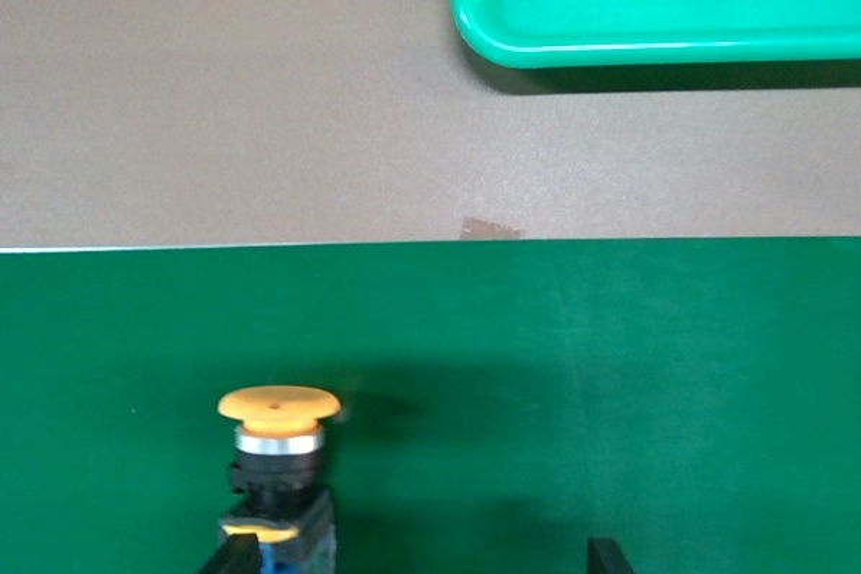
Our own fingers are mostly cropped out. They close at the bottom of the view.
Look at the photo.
remaining TCP advance to the green tray at [514, 32]? Give it in cm. Digits only.
Answer: 10.3
The green tray at [514, 32] — how much sideways and how much up or down to line up? Give it in cm. Digits only. Count right and down as positive.
Answer: [+3.3, -18.9]
